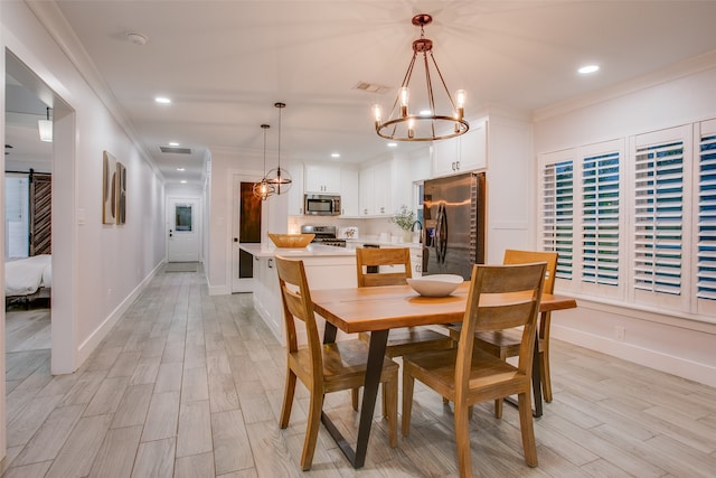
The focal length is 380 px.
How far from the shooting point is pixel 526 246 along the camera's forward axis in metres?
4.21

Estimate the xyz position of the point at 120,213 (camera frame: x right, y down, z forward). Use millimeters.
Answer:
(-2785, -301, 4414)

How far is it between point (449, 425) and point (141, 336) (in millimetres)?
3195

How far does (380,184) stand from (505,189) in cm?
298

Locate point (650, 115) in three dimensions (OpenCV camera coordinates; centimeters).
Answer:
(248, -104, 320)

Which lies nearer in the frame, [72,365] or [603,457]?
[603,457]

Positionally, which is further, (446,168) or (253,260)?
(253,260)

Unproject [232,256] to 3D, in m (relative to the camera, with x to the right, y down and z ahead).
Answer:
(-2.10, 0.30, 6.29)

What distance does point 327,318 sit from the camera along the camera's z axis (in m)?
1.72

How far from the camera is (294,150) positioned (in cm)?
637

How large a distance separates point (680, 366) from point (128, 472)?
3.79 m

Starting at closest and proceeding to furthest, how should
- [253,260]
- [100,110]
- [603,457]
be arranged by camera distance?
[603,457]
[100,110]
[253,260]

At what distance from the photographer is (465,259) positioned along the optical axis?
13.5 feet

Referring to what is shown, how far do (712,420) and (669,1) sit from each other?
2.48 metres

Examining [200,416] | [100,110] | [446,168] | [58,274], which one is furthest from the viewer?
[446,168]

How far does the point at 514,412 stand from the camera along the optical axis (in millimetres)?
2326

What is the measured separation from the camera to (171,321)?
4445 mm

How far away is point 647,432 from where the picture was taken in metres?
2.10

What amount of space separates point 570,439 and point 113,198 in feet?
15.0

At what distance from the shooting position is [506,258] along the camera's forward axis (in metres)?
2.79

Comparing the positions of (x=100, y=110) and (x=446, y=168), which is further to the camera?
(x=446, y=168)

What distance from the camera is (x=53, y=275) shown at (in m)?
2.77

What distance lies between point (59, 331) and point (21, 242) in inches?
235
